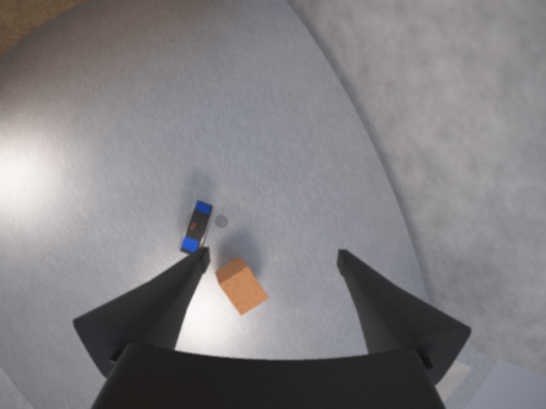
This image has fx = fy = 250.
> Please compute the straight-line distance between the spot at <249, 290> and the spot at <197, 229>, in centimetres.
11.8 cm.
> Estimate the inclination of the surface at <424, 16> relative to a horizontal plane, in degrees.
90 degrees.
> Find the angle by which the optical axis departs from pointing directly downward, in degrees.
17 degrees.
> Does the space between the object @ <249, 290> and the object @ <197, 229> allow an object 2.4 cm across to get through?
Yes.
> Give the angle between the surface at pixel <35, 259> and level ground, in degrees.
0 degrees.
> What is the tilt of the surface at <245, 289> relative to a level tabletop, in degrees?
0 degrees.
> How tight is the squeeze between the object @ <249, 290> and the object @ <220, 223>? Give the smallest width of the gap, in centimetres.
5.9 cm.
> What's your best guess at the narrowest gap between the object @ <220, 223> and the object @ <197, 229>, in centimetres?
1.2 cm.
